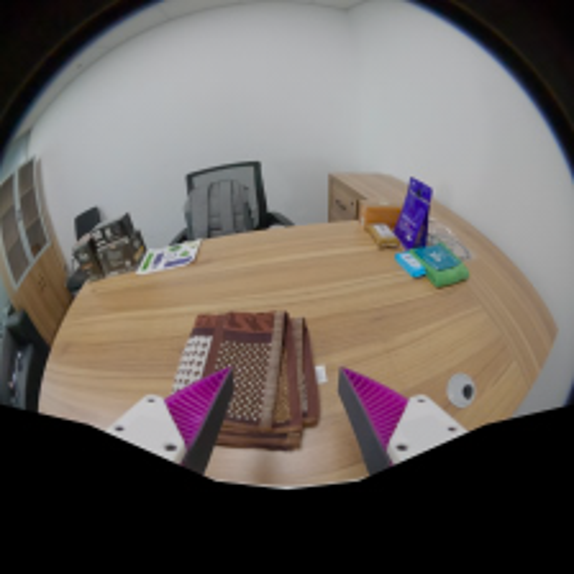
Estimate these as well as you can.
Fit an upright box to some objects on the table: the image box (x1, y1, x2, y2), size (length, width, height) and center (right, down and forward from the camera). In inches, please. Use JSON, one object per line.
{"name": "brown patterned folded cloth", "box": [174, 313, 318, 448], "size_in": [7.5, 7.3, 2.3], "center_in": [-2.3, 4.9, 11.0]}

